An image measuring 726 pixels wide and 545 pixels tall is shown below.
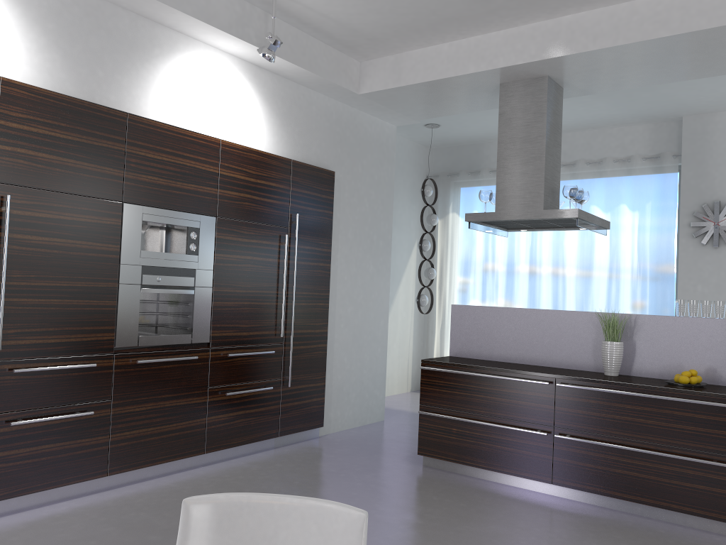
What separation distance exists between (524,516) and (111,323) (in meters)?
2.93

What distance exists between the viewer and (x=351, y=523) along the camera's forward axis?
1.64 metres

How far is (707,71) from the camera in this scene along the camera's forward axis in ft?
16.0

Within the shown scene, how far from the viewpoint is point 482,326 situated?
5.28 meters

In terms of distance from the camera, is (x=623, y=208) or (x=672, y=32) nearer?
(x=672, y=32)

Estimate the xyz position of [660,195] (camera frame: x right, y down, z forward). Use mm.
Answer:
(3413, -883, 7216)

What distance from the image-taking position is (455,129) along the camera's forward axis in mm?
8054

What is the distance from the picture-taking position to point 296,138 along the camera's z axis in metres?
5.60

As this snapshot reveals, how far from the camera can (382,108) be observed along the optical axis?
246 inches

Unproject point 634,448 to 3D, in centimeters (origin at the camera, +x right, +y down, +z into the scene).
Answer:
(175, 113, 405)

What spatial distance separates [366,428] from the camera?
633cm

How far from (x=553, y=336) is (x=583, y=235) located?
126 inches

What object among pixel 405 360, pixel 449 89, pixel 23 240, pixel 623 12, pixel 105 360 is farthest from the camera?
pixel 405 360

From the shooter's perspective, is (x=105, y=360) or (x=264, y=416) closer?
(x=105, y=360)

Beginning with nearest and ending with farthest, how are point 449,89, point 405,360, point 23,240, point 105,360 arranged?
point 23,240 < point 105,360 < point 449,89 < point 405,360

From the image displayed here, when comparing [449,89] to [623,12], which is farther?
[449,89]

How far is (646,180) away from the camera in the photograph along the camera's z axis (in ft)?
24.2

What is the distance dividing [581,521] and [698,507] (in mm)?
704

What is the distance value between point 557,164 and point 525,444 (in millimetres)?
2351

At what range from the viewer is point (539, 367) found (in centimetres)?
486

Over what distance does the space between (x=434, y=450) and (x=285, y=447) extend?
4.41 feet

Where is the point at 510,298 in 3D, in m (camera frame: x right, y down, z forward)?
(1.94, 0.34, 8.26)

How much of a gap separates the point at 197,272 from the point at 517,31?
10.2 feet
